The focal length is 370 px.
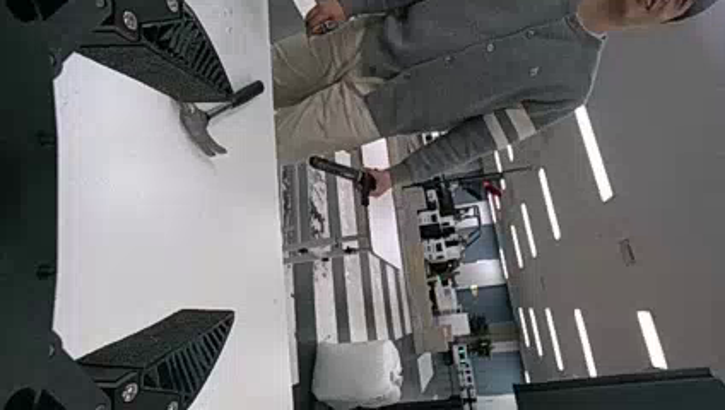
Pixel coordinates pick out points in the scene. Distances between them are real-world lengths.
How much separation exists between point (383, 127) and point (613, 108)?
11.513ft

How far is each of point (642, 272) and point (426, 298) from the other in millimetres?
4634

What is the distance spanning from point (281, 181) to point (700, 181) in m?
2.848

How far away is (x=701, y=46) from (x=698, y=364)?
2385 mm

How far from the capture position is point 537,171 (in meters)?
6.746

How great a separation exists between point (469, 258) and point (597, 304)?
731.0 cm

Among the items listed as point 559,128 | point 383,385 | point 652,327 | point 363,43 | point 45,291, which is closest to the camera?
point 45,291

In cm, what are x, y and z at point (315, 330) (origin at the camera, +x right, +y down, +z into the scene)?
(-36.2, 87.3, 254.0)

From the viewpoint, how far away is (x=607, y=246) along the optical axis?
4292mm

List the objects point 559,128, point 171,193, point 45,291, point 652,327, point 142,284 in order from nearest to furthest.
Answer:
point 45,291
point 142,284
point 171,193
point 652,327
point 559,128

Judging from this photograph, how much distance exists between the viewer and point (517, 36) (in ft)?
3.251

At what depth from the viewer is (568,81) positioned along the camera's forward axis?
3.345ft

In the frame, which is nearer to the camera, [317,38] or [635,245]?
[317,38]

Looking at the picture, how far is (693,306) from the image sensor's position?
2833mm

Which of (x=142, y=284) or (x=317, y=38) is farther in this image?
(x=317, y=38)

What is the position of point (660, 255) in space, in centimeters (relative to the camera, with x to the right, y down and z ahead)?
(252.5, 45.0, 317.5)

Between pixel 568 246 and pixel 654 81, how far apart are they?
3456mm

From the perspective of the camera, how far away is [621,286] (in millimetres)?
4069

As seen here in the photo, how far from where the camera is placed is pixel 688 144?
2595mm

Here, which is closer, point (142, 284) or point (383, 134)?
point (142, 284)

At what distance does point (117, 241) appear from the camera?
1.134 feet

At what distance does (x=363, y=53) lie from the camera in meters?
1.091

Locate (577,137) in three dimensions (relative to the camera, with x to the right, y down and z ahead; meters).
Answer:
(2.651, -0.839, 4.688)
